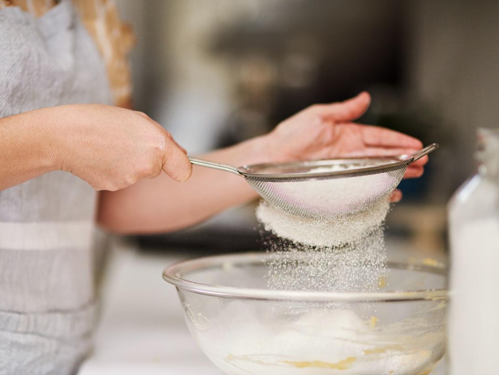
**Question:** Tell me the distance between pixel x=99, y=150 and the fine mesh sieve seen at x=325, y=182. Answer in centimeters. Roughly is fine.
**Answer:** 18

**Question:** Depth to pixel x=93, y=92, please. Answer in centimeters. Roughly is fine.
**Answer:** 76

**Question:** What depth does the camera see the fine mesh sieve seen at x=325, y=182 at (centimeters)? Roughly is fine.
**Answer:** 62

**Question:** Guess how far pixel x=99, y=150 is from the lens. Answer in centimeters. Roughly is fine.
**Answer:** 59

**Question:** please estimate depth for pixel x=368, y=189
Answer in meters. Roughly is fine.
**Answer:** 0.62

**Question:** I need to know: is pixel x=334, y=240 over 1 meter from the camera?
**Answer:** Nope.

